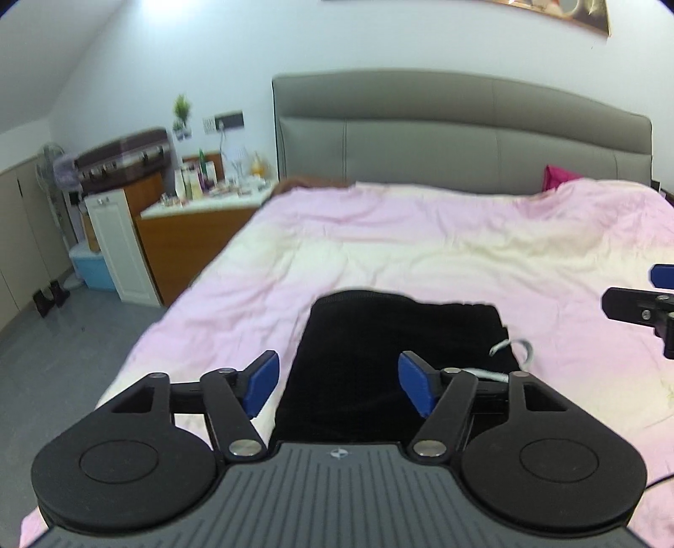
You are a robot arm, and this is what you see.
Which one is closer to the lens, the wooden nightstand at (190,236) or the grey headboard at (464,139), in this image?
the grey headboard
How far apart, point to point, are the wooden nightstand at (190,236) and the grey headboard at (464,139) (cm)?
Roughly 131.5 cm.
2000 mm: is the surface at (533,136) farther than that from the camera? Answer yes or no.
no
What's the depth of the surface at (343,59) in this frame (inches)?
Its depth is about 48.5 in.
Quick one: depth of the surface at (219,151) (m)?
It's 1.560 m away.
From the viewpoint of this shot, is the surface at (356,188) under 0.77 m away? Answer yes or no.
no
